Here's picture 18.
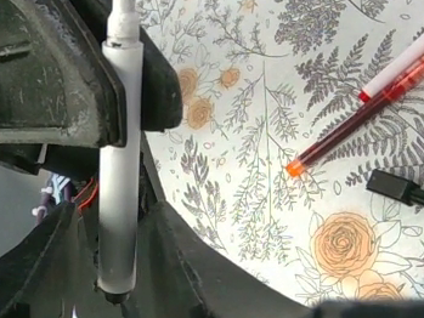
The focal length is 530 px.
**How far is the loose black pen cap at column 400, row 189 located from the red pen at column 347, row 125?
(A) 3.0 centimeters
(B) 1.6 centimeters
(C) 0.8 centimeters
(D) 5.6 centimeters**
(D)

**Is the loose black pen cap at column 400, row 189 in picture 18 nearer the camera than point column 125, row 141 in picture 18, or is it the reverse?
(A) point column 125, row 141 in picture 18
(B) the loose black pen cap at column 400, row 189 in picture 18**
(A)

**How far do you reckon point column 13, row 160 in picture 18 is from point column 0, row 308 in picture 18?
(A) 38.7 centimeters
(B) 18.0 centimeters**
(A)

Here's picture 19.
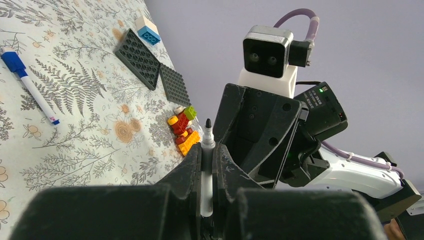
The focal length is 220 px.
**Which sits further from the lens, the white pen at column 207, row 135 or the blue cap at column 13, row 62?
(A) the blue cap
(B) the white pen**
(A)

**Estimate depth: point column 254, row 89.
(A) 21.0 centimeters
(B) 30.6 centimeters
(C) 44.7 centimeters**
(A)

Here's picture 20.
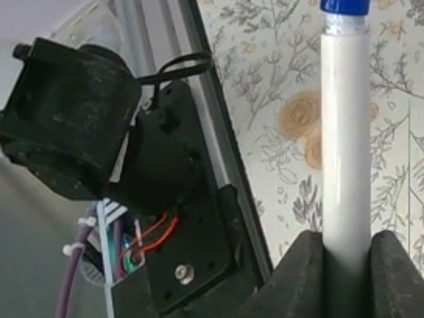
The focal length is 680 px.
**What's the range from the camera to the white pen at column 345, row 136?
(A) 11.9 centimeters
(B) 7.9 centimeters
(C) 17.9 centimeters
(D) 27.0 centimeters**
(A)

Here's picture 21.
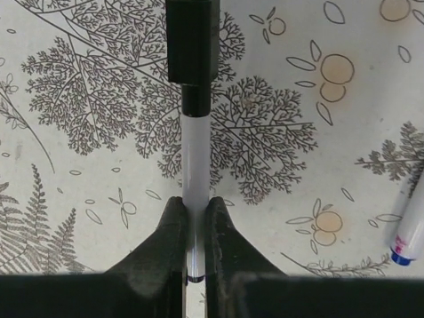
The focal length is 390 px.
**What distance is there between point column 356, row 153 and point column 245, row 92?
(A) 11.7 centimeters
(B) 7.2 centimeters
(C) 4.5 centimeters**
(C)

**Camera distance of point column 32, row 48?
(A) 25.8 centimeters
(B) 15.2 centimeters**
(B)

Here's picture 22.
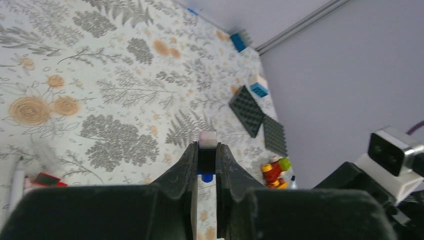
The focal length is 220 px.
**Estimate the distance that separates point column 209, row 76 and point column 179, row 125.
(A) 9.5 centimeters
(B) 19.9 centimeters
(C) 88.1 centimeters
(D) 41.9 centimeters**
(B)

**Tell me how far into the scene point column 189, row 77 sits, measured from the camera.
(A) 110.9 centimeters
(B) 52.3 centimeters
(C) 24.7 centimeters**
(B)

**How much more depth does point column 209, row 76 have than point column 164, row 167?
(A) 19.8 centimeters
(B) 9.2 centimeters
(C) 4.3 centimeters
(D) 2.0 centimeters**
(A)

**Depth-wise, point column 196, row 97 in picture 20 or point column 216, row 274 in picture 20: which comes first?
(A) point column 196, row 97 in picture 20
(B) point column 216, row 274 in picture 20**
(B)

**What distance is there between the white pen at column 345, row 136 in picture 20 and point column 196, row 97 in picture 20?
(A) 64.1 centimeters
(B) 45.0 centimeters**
(B)

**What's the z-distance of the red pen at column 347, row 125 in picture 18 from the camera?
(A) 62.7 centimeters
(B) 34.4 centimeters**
(B)

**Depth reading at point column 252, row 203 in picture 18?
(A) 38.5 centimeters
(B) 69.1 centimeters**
(A)

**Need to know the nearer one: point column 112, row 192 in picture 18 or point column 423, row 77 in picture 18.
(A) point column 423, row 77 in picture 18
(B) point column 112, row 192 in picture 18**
(B)

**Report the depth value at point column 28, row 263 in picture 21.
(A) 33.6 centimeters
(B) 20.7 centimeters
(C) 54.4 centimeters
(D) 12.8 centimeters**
(B)

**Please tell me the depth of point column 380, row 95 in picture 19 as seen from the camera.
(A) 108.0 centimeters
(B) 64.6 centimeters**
(B)

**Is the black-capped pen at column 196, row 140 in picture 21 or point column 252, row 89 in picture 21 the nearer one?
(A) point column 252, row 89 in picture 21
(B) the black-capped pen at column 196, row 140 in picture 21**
(B)

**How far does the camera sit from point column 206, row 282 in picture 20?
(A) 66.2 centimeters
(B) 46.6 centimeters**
(B)

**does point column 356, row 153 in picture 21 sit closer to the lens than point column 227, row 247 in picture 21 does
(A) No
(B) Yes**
(A)

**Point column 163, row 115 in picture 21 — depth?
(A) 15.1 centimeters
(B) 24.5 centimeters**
(A)

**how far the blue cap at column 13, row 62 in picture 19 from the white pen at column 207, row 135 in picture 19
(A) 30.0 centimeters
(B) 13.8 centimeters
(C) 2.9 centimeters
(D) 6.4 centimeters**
(A)

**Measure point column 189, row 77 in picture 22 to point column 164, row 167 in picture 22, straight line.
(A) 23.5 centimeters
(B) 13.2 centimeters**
(A)

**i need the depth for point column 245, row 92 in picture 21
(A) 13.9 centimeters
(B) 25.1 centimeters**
(A)

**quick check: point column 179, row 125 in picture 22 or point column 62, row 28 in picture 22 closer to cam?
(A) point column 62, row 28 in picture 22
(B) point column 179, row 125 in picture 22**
(A)

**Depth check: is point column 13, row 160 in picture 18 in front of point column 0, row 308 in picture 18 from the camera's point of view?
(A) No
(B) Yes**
(A)

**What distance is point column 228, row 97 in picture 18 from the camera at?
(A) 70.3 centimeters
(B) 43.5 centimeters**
(B)

